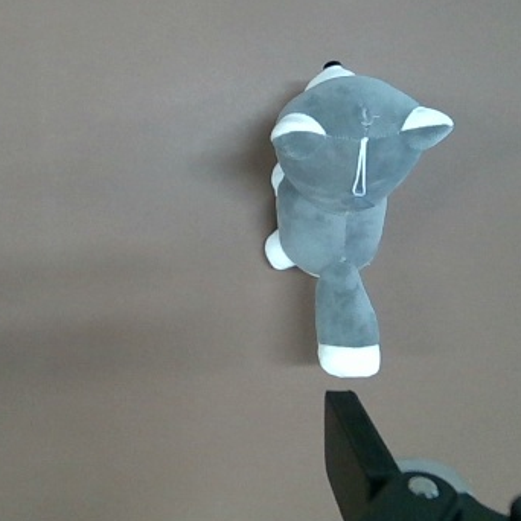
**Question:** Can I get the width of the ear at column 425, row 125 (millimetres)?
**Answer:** About 33 mm, judging by the image.

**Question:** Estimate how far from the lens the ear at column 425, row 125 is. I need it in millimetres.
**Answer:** It's 447 mm away.

